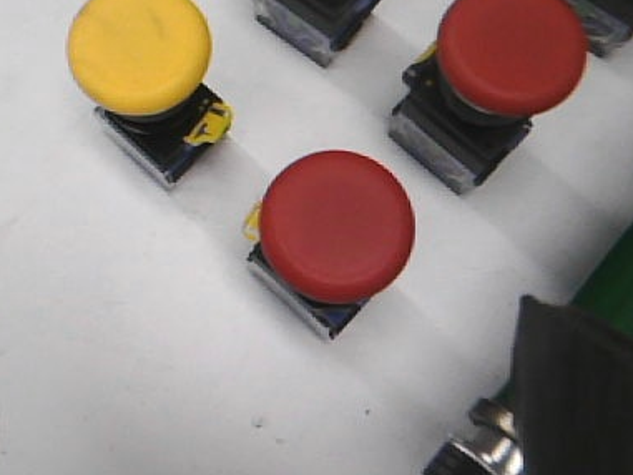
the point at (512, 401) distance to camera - 12 centimeters
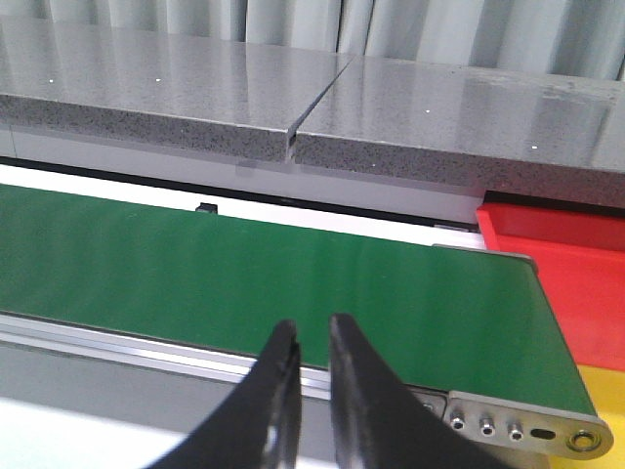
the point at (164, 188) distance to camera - 61 centimeters
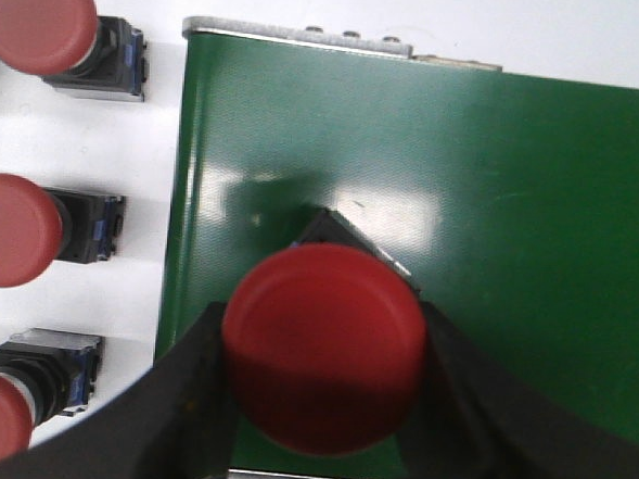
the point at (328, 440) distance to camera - 10 centimeters
